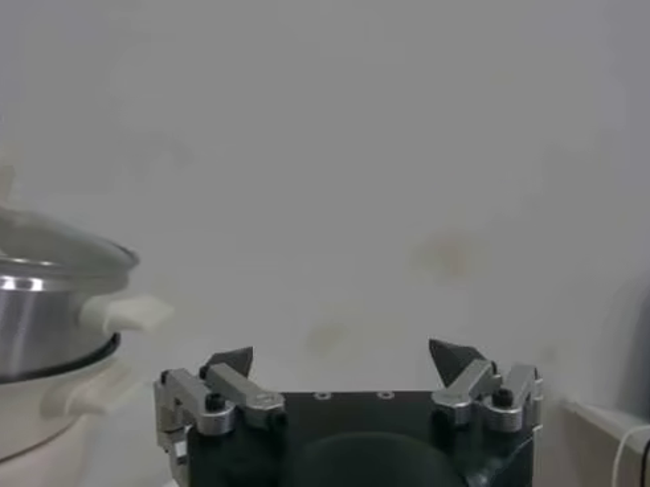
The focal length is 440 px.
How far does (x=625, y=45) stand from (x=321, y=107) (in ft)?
1.669

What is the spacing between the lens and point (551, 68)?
704 millimetres

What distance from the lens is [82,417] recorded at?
319 mm

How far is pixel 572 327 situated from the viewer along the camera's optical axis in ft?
2.318

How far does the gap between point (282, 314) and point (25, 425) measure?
434 mm

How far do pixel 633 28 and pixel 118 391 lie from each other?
892 millimetres

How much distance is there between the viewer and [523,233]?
2.304ft

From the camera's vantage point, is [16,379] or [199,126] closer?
[16,379]

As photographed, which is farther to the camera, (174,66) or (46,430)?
(174,66)

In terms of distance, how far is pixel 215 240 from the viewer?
0.690 metres

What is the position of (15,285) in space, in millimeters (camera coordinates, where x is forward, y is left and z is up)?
(249, 179, -24)

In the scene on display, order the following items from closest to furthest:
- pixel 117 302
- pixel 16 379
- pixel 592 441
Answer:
pixel 16 379, pixel 117 302, pixel 592 441

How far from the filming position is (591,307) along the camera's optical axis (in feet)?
2.325

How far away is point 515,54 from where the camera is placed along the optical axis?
2.300ft

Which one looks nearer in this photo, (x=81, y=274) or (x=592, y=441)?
(x=81, y=274)

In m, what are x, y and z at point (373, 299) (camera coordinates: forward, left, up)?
(0.691, -0.077, -0.089)

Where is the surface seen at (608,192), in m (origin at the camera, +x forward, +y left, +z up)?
(0.710, -0.463, 0.083)

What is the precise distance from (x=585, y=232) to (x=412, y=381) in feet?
1.224

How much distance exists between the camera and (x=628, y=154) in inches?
28.05

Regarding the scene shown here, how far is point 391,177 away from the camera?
2.273ft

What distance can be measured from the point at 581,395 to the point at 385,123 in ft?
1.785

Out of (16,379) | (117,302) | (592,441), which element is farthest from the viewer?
(592,441)

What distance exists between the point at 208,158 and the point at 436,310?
435 mm
